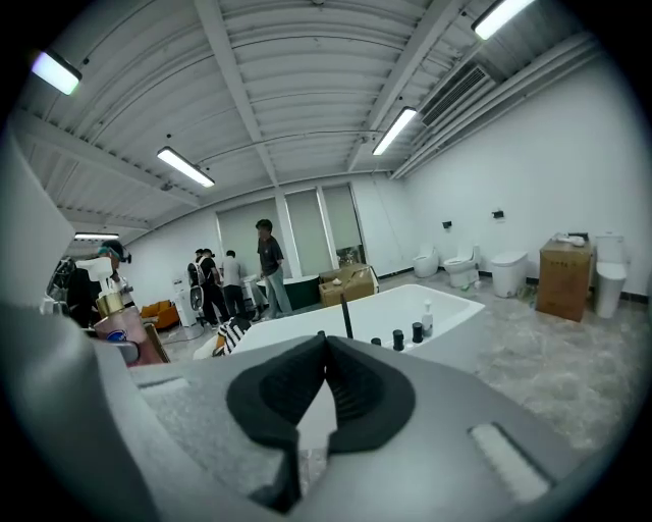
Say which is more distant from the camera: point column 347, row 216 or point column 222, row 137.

Point column 347, row 216

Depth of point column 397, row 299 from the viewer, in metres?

Approx. 1.26 metres

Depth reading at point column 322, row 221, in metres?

Approx. 3.73 metres

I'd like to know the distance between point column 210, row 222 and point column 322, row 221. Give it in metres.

Approx. 2.82 metres

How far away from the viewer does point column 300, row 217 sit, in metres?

Approx. 3.66 metres

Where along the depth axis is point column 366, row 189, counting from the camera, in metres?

Approx. 3.67 metres

